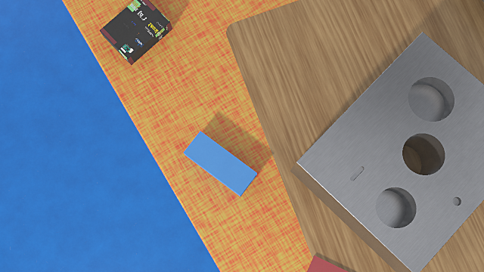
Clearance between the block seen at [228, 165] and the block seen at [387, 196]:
0.039 m
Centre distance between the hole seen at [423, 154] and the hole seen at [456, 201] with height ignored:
0.057 m
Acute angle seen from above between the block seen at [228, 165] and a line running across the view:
37 deg
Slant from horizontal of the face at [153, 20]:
0 deg
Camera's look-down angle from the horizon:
79 deg
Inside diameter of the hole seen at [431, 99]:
0.049 m
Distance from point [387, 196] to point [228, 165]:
0.179 m
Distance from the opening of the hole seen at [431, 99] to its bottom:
0.026 m
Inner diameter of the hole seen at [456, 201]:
0.009 m
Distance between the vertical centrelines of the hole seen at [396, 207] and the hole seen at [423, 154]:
0.064 m
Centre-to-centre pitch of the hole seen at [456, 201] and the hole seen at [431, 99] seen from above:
0.109 m
